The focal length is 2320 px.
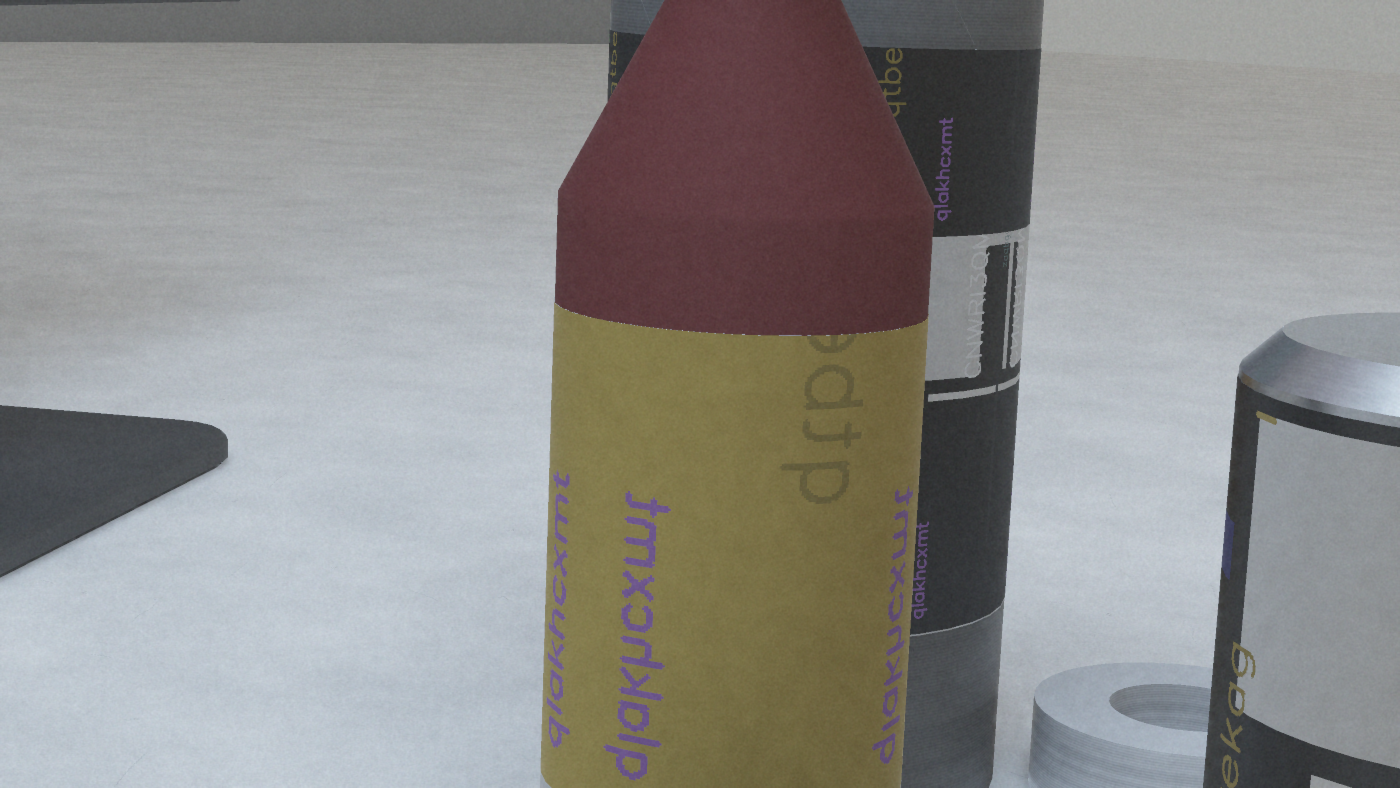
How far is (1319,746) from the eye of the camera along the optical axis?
0.737 feet

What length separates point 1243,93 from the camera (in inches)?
149.50

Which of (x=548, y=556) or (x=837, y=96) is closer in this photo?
(x=837, y=96)

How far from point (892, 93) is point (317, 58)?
335.1 centimetres

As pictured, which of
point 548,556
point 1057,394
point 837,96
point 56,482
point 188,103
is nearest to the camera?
point 837,96

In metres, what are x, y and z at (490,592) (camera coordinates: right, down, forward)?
(-0.057, 0.054, 0.626)

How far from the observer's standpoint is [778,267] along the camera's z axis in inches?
14.44

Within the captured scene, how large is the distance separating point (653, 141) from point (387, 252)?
0.973m

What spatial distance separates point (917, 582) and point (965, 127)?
0.089m

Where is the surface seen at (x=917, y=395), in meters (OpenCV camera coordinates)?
(0.037, 0.000, 0.391)

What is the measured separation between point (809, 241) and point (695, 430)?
0.116 feet

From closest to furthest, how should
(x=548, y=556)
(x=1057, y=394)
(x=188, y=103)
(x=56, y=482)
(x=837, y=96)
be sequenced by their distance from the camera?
(x=837, y=96)
(x=548, y=556)
(x=56, y=482)
(x=1057, y=394)
(x=188, y=103)

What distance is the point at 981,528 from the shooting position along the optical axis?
467 millimetres

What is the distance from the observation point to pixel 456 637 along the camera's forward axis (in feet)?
1.915

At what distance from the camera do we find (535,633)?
23.23 inches

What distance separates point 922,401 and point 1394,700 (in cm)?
18.1

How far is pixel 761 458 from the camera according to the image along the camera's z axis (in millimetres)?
372

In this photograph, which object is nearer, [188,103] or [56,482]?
[56,482]

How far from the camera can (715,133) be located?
0.370 meters

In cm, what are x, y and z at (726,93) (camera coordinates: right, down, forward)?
(0.4, -4.8, 37.1)

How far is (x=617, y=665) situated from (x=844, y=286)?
73 millimetres

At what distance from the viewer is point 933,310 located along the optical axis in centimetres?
44.7

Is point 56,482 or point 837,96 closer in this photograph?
point 837,96
